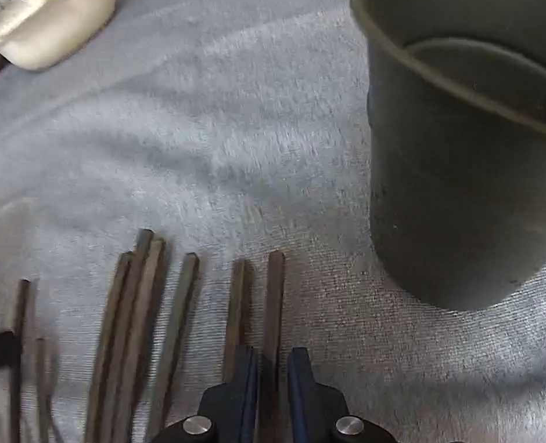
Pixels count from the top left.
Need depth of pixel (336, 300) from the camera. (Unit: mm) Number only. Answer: 125
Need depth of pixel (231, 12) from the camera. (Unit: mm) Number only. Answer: 263
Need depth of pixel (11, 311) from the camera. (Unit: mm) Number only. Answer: 161
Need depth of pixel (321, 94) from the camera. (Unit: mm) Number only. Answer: 182
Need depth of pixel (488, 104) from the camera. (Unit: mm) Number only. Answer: 42
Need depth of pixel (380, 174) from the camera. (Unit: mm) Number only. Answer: 90
